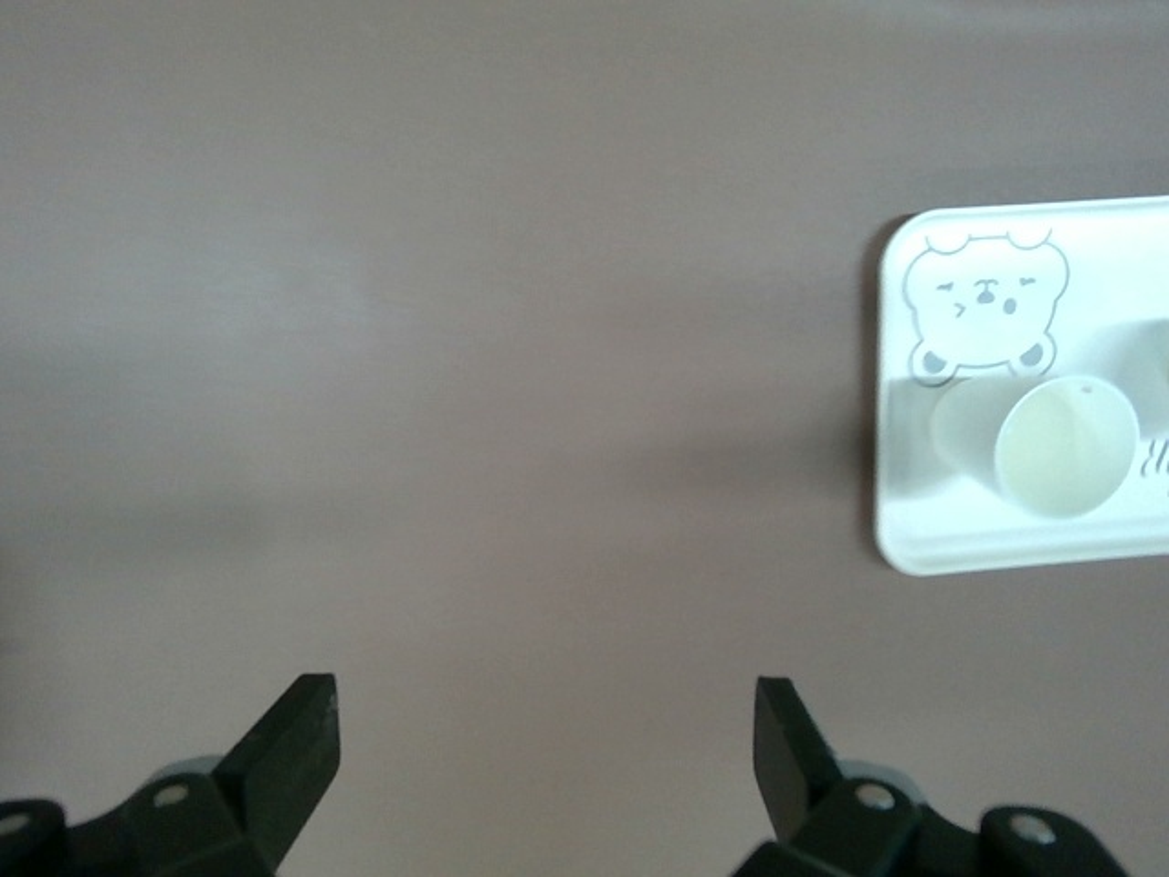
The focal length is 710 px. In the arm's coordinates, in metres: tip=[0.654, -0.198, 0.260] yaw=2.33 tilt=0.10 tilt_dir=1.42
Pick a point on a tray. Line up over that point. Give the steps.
Tray: at (914, 530)
Where the gripper would land: (545, 476)
Error right in the picture ≈ 0.230 m
Error up in the picture ≈ -0.043 m
Picture right, in the arm's axes = (cos(yaw), sin(yaw)) = (cos(2.33), sin(2.33)) = (-0.688, 0.725)
Picture up, in the arm's axes = (-sin(yaw), cos(yaw)) = (-0.725, -0.688)
Move = error right · picture right + error up · picture up = 0.230 · (-0.688, 0.725) + (-0.043) · (-0.725, -0.688) = (-0.127, 0.196) m
Target = tip + move = (0.654, -0.198) + (-0.127, 0.196) = (0.527, -0.002) m
Length of the move = √((-0.127)² + 0.196²) = 0.234 m
Already lined up (within 0.02 m)? 0.234 ≥ 0.02, so no
